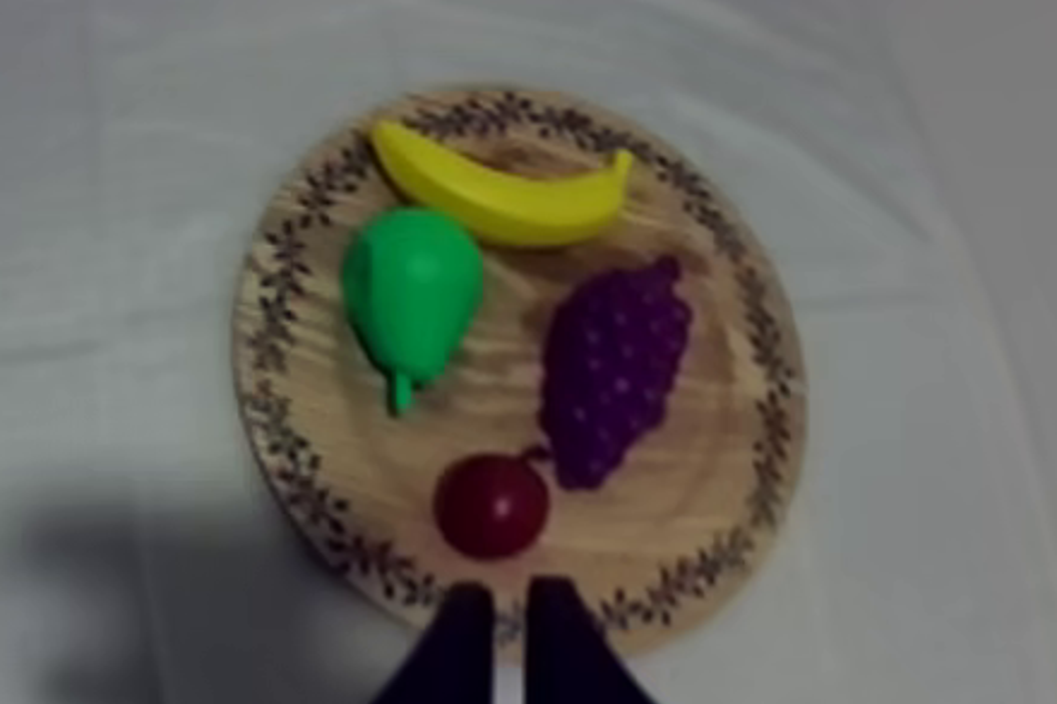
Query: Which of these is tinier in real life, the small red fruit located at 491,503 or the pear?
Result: small red fruit
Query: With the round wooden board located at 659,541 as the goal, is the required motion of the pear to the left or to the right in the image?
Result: right
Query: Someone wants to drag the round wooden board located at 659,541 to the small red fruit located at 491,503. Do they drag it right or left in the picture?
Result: left
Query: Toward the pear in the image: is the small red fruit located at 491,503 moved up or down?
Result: up
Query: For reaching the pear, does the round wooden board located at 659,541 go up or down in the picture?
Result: up
